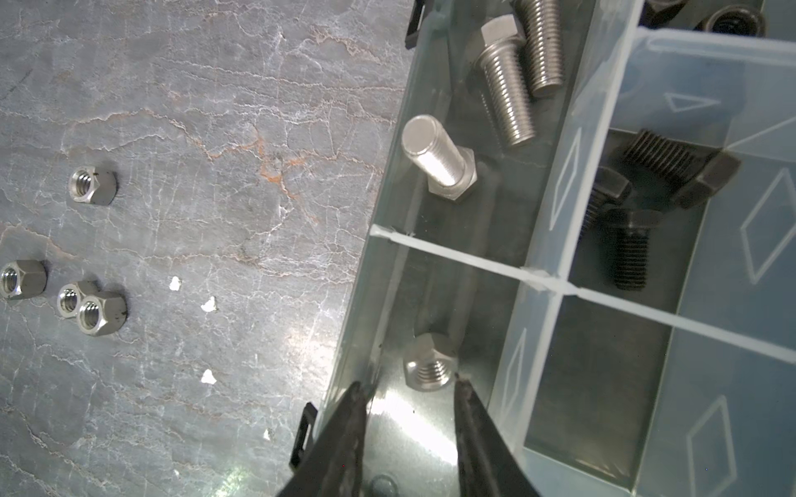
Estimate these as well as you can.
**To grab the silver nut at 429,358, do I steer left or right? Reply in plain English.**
With respect to the fingers, the silver nut at 429,358 is located on the right.

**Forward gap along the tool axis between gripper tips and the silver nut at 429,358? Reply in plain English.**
Looking down the gripper's axis, the fingertips are behind the silver nut at 429,358 by 31 millimetres.

